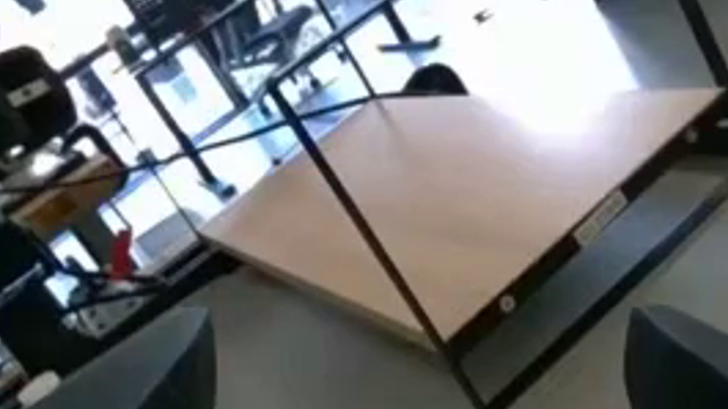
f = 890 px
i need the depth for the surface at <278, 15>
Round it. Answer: 2.82m
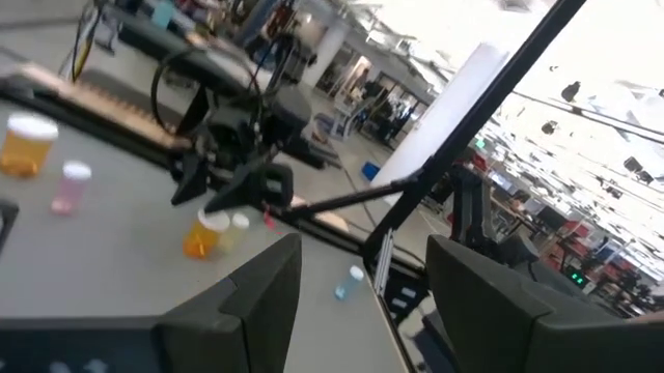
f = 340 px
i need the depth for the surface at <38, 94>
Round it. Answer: 0.55m
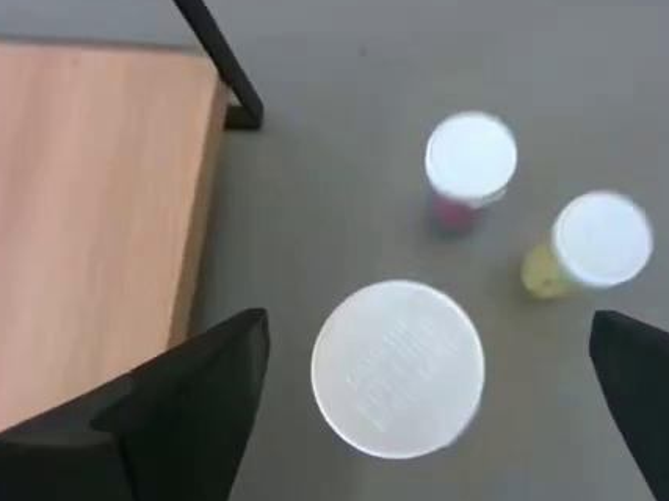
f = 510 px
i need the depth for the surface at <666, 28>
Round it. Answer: 0.21m
